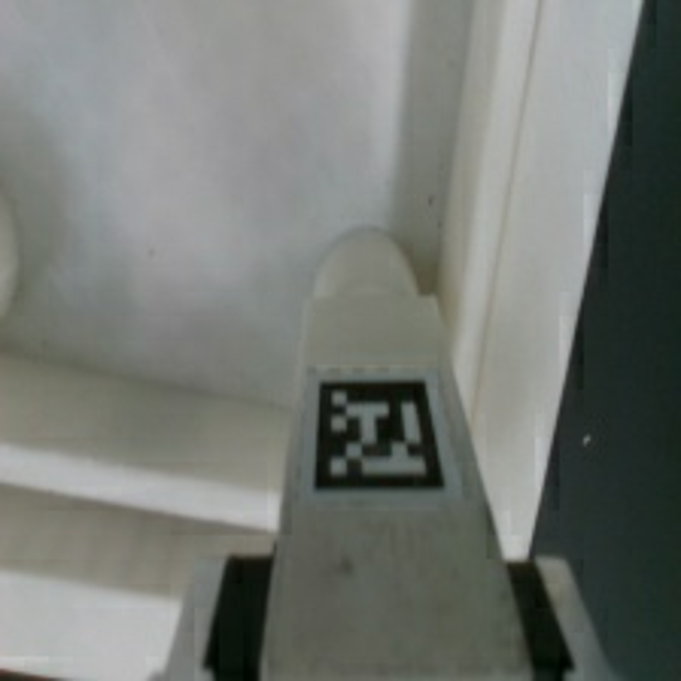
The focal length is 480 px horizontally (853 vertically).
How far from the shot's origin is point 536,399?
0.119 meters

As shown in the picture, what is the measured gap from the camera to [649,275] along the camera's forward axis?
5.67 inches

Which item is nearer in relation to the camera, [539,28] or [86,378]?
[539,28]

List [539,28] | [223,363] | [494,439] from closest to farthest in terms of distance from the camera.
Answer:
[539,28]
[494,439]
[223,363]

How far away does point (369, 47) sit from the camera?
126 mm

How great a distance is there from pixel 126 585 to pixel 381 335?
81mm

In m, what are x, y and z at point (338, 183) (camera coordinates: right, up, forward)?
(-0.002, 0.024, 0.134)

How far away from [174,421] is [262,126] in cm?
5.3

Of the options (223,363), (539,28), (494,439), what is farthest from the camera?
(223,363)

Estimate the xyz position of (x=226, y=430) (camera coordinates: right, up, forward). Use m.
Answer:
(-0.034, -0.015, 0.137)

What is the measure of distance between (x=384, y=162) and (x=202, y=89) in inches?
1.96

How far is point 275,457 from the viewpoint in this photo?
133 millimetres

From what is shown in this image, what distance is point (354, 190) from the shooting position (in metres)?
0.134

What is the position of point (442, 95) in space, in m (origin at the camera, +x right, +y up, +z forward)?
(0.026, 0.036, 0.129)

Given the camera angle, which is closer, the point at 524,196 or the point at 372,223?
the point at 524,196

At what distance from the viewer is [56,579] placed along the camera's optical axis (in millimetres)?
125

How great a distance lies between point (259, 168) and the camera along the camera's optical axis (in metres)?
0.132

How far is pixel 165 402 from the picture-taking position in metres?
0.140

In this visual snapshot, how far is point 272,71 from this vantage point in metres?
0.127

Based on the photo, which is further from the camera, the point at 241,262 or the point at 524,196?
the point at 241,262

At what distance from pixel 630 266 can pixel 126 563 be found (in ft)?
0.497
